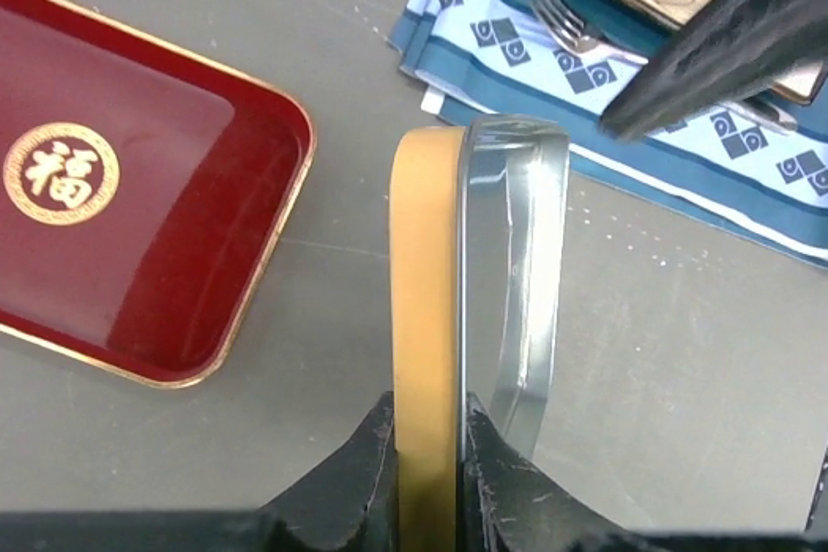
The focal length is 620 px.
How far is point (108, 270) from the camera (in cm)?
31.7
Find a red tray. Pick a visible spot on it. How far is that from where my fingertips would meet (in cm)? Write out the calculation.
Where the fingertips would meet: at (431, 408), depth ~ 14.9 cm
Red tray: at (109, 177), depth ~ 32.4 cm
Forward = object depth - fingertip depth = 32.4 - 14.9 = 17.5 cm
Right of the fingertips ~ -17.0 cm
Down from the fingertips ~ -10.0 cm
Total distance = sqrt(forward**2 + right**2 + down**2) = sqrt(17.5**2 + (-17.0)**2 + (-10.0)**2) = 26.4 cm
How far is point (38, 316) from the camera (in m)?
0.308
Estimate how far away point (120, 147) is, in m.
0.327
